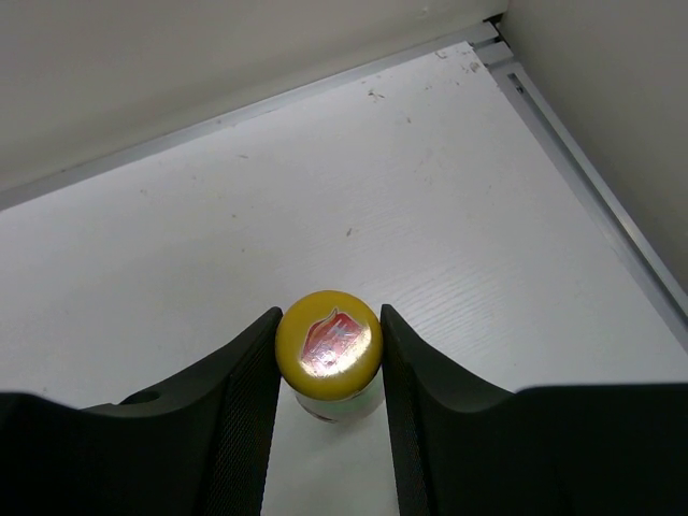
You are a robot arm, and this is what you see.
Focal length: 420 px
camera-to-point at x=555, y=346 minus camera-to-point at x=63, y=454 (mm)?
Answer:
274 millimeters
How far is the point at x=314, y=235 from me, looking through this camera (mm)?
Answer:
344 millimeters
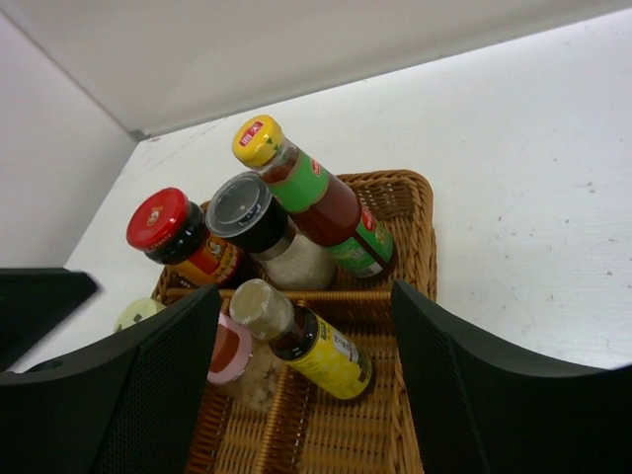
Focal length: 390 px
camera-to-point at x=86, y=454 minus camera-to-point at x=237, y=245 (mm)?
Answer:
-245 millimeters
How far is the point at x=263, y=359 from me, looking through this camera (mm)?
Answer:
296 millimeters
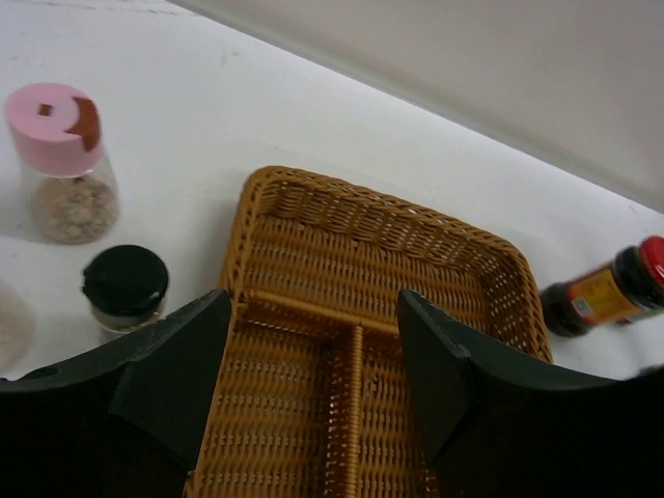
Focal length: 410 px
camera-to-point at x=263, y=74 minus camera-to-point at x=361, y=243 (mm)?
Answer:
80 millimeters
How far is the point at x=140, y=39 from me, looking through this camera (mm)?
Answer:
434 millimeters
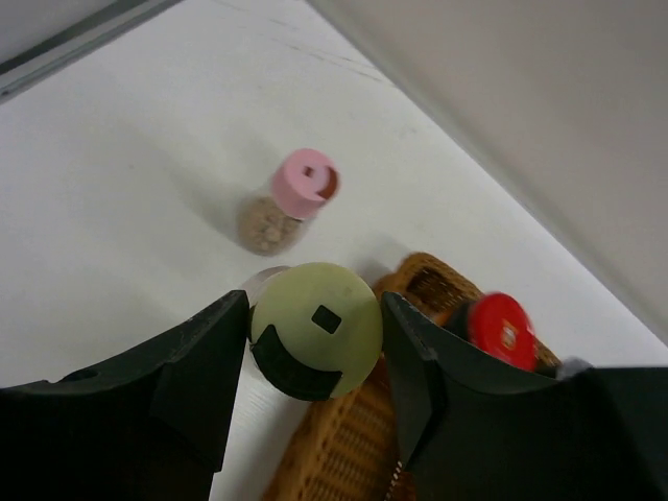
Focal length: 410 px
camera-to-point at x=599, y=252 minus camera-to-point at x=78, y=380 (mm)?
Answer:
577 millimeters
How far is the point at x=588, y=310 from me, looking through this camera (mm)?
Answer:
606 millimeters
